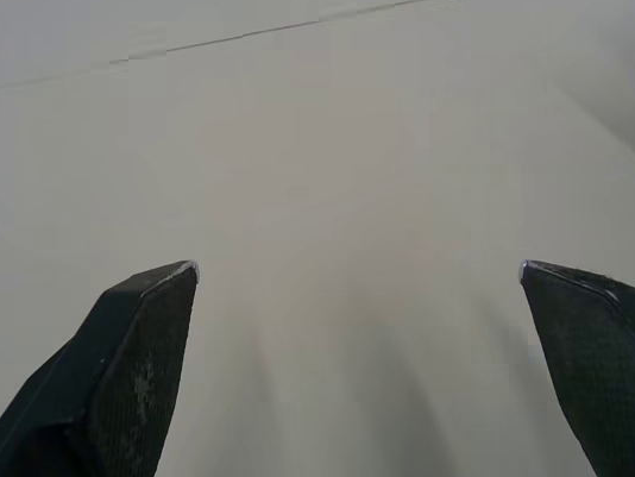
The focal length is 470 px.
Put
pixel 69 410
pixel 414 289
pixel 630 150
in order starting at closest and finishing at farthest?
pixel 69 410
pixel 414 289
pixel 630 150

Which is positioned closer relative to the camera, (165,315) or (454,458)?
(165,315)

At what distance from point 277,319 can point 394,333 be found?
3.6cm

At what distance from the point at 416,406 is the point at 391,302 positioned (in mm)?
32

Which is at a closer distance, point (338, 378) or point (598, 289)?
point (598, 289)

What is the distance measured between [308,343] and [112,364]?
0.086 metres

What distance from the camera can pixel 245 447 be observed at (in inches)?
4.69

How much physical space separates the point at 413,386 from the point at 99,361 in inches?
3.67

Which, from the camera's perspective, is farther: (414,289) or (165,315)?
(414,289)

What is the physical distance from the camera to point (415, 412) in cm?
12.7

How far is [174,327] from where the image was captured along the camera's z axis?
0.085 metres

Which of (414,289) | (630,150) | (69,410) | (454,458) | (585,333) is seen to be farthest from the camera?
(630,150)

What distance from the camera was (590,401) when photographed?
0.250ft

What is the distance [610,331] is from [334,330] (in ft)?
0.277

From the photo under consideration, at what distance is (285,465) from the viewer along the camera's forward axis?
11.8 centimetres

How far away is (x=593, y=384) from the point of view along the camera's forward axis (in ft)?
0.246

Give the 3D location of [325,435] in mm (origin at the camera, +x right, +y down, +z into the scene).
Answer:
(2, 52, 124)

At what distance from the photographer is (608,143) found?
197 millimetres

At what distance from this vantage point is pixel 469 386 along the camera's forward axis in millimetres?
129

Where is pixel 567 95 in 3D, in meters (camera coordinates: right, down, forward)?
(0.119, -0.068, 0.219)

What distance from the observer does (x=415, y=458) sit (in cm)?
11.9

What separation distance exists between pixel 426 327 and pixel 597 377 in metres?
0.069

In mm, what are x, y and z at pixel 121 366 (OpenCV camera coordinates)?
(-26, 17, 63)
